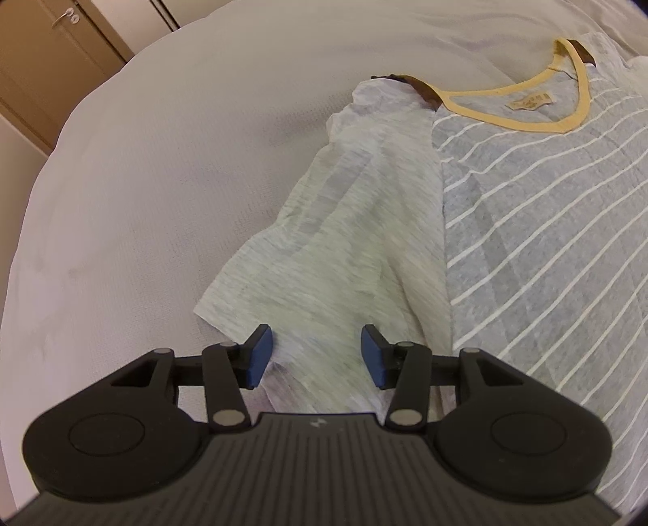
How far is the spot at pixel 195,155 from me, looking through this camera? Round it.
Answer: 25 cm
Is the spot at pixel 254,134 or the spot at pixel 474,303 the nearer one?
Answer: the spot at pixel 474,303
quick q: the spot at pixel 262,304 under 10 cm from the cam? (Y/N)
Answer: N
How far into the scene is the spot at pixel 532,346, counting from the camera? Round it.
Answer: 12 cm
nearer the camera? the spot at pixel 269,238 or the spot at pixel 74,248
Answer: the spot at pixel 269,238
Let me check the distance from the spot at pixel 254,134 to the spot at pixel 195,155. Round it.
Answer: 6 cm
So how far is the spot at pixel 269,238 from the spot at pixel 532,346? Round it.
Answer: 16 cm
